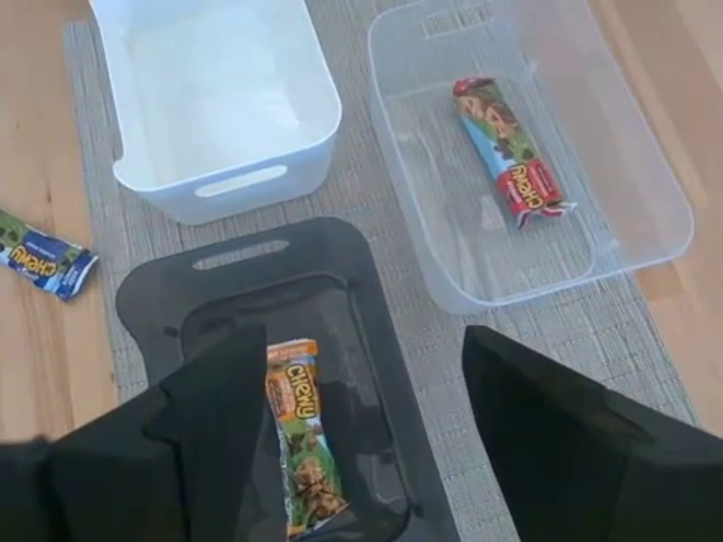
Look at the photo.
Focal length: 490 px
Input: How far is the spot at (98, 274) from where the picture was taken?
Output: Its depth is about 33.3 centimetres.
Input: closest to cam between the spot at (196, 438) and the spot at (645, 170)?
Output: Going with the spot at (196, 438).
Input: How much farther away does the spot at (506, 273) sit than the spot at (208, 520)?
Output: Something like 27.9 centimetres.
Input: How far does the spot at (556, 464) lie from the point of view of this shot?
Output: Roughly 7.3 centimetres from the viewpoint.
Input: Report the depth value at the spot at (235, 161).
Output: The camera is 35.7 centimetres from the spot at (235, 161).
